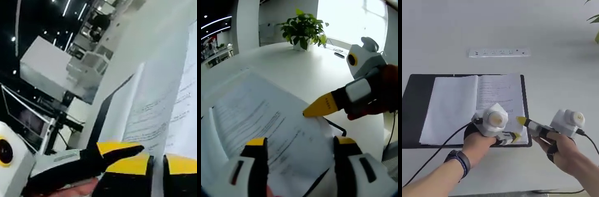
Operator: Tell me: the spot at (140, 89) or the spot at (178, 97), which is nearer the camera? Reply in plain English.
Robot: Of the spot at (178, 97) and the spot at (140, 89), the one nearer the lens is the spot at (178, 97).
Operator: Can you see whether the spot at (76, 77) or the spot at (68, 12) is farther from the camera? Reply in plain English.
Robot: Ranking the spot at (76, 77) and the spot at (68, 12) by depth, the farther comes out as the spot at (68, 12).
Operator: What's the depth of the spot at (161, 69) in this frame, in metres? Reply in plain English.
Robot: The spot at (161, 69) lies at roughly 0.27 m from the camera.
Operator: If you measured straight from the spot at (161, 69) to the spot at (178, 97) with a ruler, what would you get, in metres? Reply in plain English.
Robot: The distance of the spot at (161, 69) from the spot at (178, 97) is about 0.09 m.
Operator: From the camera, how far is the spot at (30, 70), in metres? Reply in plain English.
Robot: The camera is separated from the spot at (30, 70) by 4.62 m.
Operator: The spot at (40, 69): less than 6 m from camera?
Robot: Yes
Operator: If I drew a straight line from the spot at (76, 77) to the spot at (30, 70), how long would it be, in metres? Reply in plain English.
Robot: From the spot at (76, 77) to the spot at (30, 70) it is 1.39 m.
